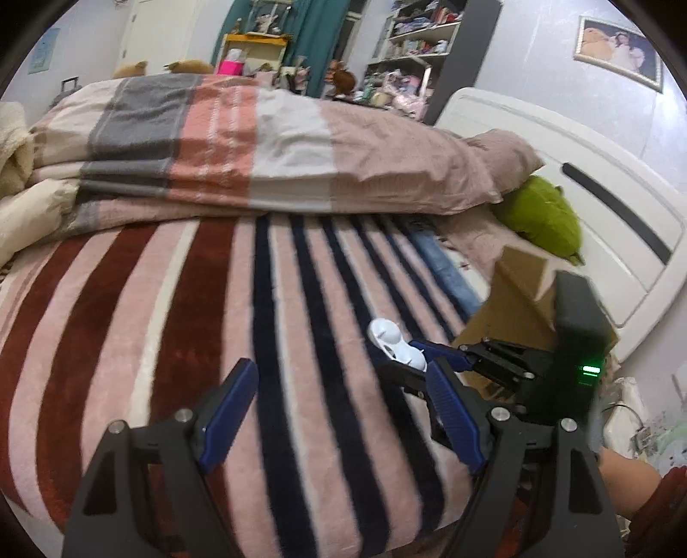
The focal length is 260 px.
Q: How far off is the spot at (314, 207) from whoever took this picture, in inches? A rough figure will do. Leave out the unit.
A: 20
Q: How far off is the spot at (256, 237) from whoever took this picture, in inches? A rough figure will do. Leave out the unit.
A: 17
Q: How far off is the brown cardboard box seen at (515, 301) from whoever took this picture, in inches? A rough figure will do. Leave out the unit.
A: 9
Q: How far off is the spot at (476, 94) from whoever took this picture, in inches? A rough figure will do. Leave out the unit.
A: 39
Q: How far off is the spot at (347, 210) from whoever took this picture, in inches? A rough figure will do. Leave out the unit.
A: 21
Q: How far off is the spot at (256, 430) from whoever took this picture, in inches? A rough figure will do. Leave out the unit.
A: 8
